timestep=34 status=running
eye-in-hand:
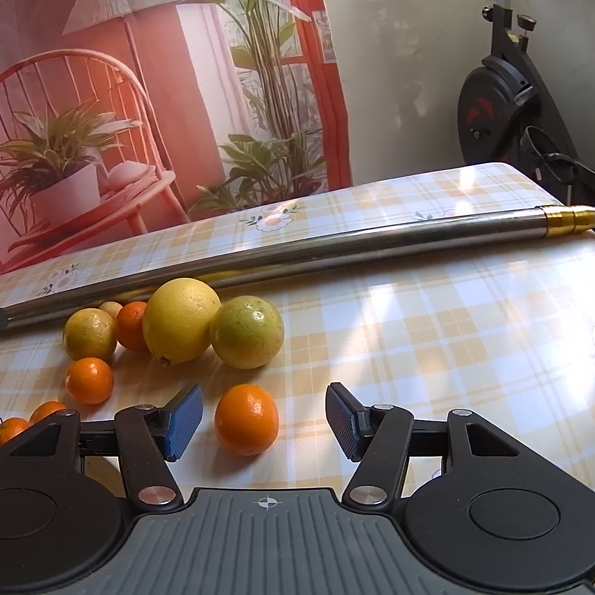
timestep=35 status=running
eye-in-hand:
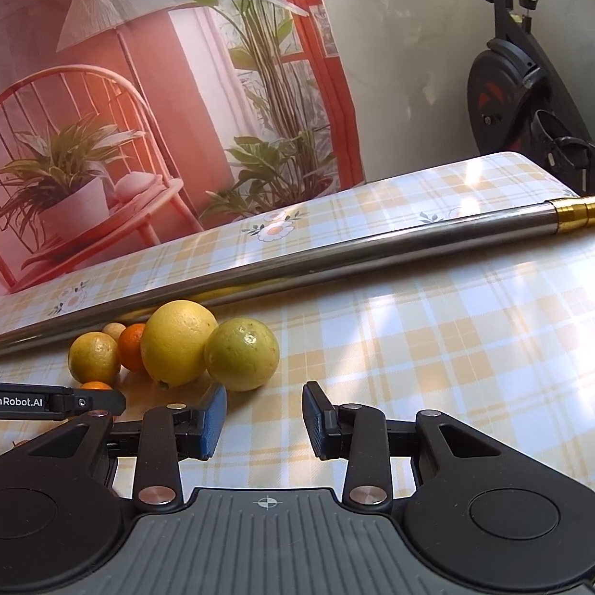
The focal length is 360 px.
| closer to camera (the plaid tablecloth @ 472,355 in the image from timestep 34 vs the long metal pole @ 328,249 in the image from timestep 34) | the plaid tablecloth |
